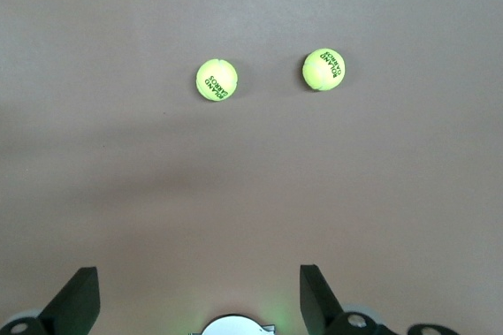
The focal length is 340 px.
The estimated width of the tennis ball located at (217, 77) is 7 centimetres.
